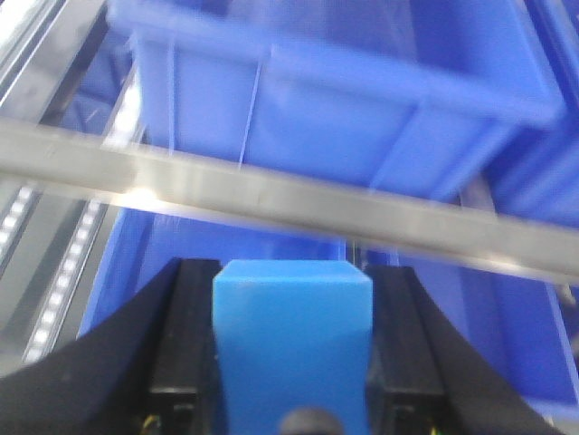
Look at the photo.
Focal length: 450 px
Could you estimate how far the blue block near (x=292, y=344) is from the camera?
(a) 26.7 centimetres (b) 16.1 centimetres (c) 9.7 centimetres
(c)
What's the range from the camera to the spot at (x=348, y=313)?
(a) 9.8 centimetres (b) 4.5 centimetres (c) 21.2 centimetres
(a)
The spot at (x=466, y=285) or the spot at (x=537, y=245), farther from camera?
(a) the spot at (x=466, y=285) (b) the spot at (x=537, y=245)
(a)
Would you say the spot at (x=259, y=189) lies more than 20 centimetres from where the camera is?
(a) No (b) Yes
(b)
Work out how far the spot at (x=339, y=92) is from the camera's viewpoint.
(a) 88.1 centimetres (b) 55.6 centimetres (c) 35.1 centimetres
(c)
